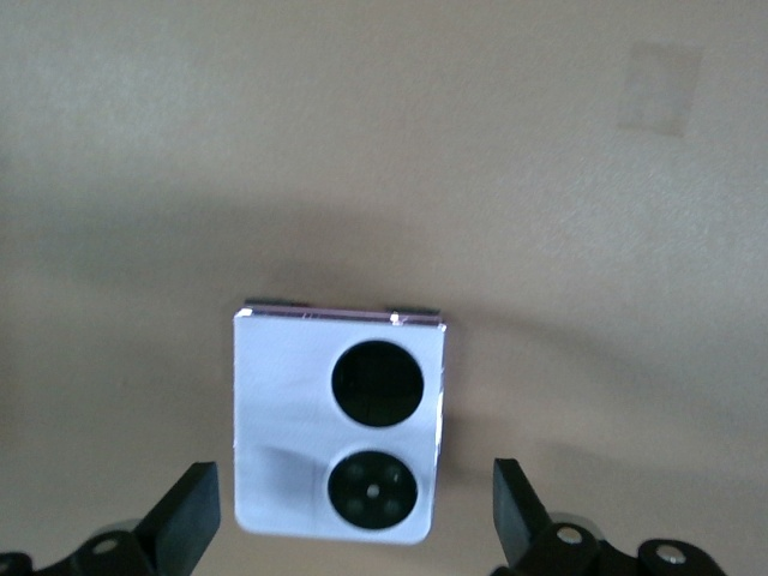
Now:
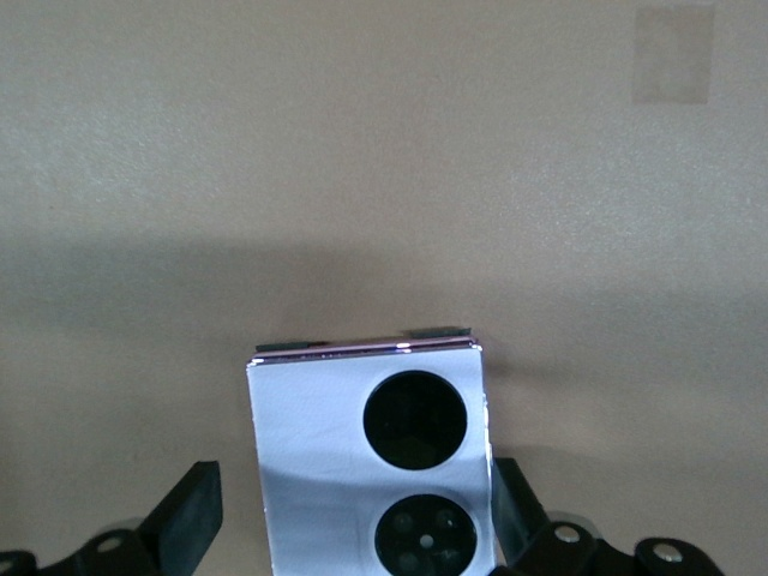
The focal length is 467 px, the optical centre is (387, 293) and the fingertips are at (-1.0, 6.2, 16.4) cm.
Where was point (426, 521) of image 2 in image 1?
[375, 474]
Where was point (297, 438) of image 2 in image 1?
[270, 385]
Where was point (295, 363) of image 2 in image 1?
[278, 319]
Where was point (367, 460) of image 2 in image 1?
[330, 413]
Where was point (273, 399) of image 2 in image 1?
[254, 347]
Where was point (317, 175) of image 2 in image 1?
[321, 151]
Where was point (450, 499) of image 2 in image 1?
[399, 458]
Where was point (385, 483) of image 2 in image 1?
[344, 435]
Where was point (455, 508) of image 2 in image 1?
[402, 466]
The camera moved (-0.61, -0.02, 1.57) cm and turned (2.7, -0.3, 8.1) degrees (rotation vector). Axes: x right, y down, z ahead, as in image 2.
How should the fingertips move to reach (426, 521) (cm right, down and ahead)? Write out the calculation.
In image 1: (375, 474)
Lens distortion: small
Without the rotation = (375, 474) rotated by (-2.7, 0.3, -8.1) degrees = (405, 499)
Parallax in y = 499 - 521 = -22 px
Pixels from centre = 499 - 293 = 206 px
Depth = (focal length * move down - pixels from centre * move ahead) / parallax = (467 * (-0.02) - 206 * 1.57) / (-22) = (-9.34 - 323.42) / (-22) = -332.76 / (-22) = 15.1 cm
Right of the camera = (x - centre x) * depth / focal length = (426 - 387) * 15.1 / 467 = 1.3 cm
Down from the camera = (y - centre y) * depth / focal length = (521 - 293) * 15.1 / 467 = 7.4 cm
Offset = (right, down, depth) - fingertips = (1.3, 7.4, 15.1) - (-1.0, 6.2, 16.4) = (2.3, 1.2, -1.3) cm
Between the fingers? maybe
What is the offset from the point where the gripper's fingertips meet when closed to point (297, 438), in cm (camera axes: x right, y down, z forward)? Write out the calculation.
In image 1: (270, 385)
Lens distortion: small
Without the rotation = (270, 385) rotated by (-2.7, 0.3, -8.1) degrees = (287, 424)
Parallax in y = 424 - 438 = -14 px
Pixels from centre = 424 - 293 = 131 px
Depth = (focal length * move down - pixels from centre * move ahead) / parallax = (467 * (-0.02) - 131 * 1.57) / (-14) = (-9.34 - 205.67) / (-14) = -215.01 / (-14) = 15.4 cm
Right of the camera = (x - centre x) * depth / focal length = (297 - 387) * 15.4 / 467 = -3.0 cm
Down from the camera = (y - centre y) * depth / focal length = (438 - 293) * 15.4 / 467 = 4.8 cm
Offset = (right, down, depth) - fingertips = (-3.0, 4.8, 15.4) - (-1.0, 6.2, 16.4) = (-2.0, -1.4, -1.0) cm
Between the fingers? maybe
